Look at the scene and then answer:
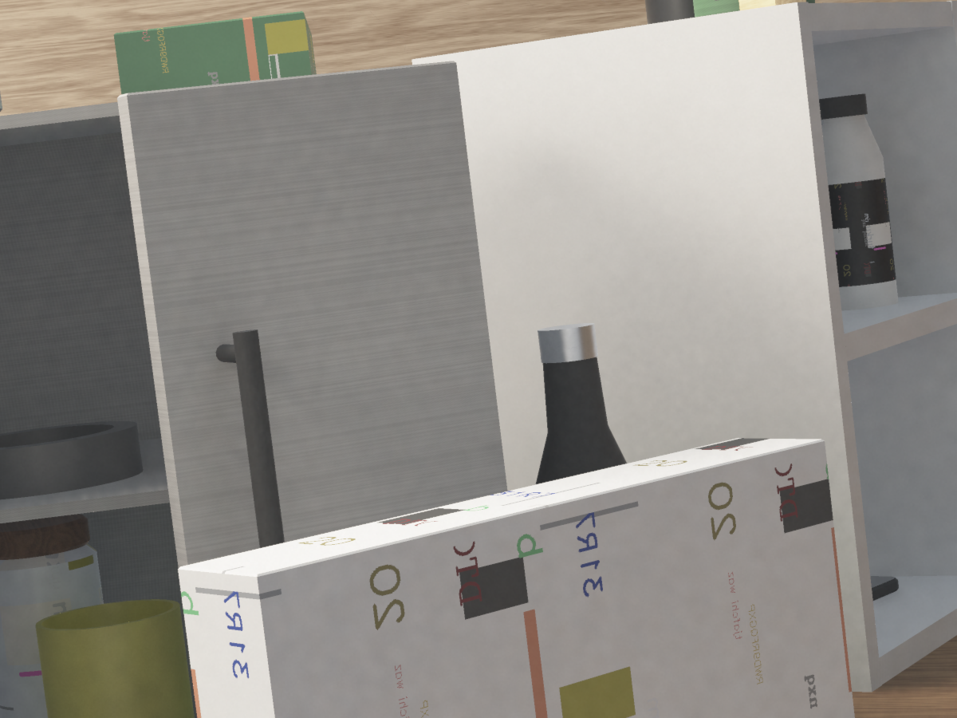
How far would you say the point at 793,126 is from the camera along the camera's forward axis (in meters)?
1.360

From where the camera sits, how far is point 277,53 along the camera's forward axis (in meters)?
1.177

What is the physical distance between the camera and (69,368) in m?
1.392

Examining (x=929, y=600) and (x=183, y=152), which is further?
(x=929, y=600)

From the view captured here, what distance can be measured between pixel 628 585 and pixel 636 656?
0.028 meters

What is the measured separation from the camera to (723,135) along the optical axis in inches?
54.40

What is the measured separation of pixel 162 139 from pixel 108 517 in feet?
1.295

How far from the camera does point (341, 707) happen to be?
0.885 m

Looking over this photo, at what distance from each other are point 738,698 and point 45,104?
3448mm

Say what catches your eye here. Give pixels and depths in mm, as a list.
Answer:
- bottle (858, 205): 1537 mm

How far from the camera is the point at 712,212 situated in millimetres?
1392

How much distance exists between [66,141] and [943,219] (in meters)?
0.571

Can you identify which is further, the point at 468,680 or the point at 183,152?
the point at 183,152

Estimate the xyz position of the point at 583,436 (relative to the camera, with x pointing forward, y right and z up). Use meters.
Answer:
(1.267, 0.054, -0.040)

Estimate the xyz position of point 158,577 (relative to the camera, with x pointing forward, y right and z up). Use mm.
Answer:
(1403, -184, -125)

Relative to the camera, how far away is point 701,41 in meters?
1.381

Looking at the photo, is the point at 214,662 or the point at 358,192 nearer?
the point at 214,662

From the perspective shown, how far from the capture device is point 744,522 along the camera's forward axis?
3.333ft
